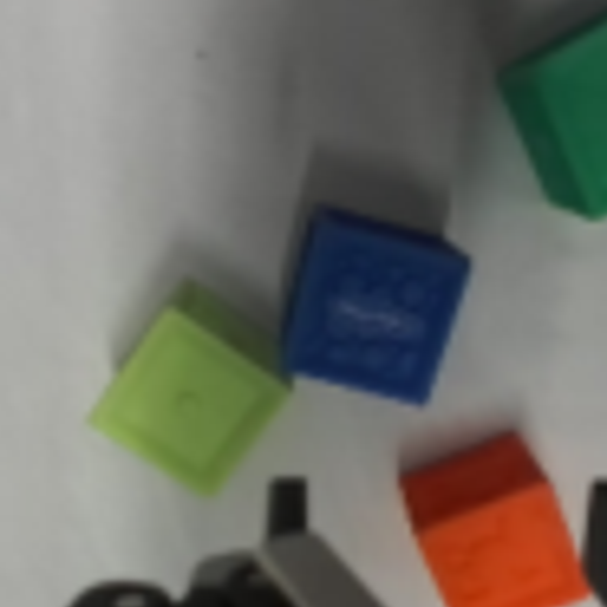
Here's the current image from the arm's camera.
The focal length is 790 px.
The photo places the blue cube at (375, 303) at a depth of 284 millimeters.
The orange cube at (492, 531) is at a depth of 303 millimeters.
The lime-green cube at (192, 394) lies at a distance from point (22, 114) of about 130 millimeters.
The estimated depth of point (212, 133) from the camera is 321 millimeters.
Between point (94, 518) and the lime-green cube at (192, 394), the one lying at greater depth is point (94, 518).
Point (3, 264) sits 330 millimeters from the camera.
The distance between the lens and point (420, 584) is 362 millimeters.
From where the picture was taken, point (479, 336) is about 339 millimeters away.
